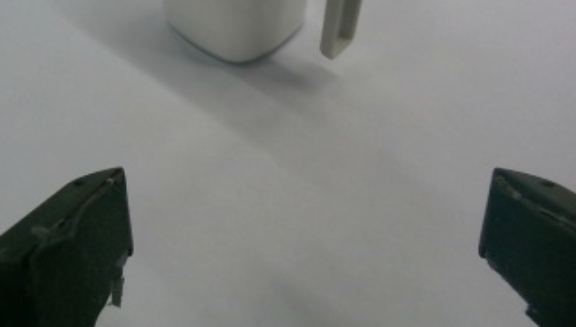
Subtracting the depth of the point at (529, 192) from that of the point at (405, 0) gives 0.187 m.
The distance of the point at (219, 286) from the point at (529, 192) is about 0.119 m.
A string stretched from the point at (567, 172) to the point at (557, 42) would measure 0.103 m.
Going straight from the point at (112, 22) to the point at (452, 141) covers 0.205 m.
